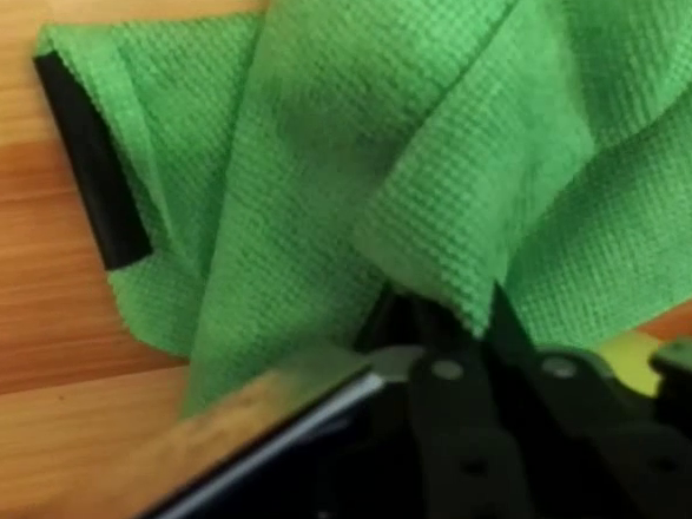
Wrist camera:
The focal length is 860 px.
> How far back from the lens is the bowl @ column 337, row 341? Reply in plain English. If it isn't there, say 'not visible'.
not visible
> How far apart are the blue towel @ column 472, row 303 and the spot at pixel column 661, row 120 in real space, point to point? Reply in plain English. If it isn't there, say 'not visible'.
not visible
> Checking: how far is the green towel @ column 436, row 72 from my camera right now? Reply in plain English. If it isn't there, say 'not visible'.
The camera's distance to the green towel @ column 436, row 72 comes out to 16 centimetres.
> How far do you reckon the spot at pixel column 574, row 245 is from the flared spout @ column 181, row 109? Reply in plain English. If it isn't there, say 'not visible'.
not visible
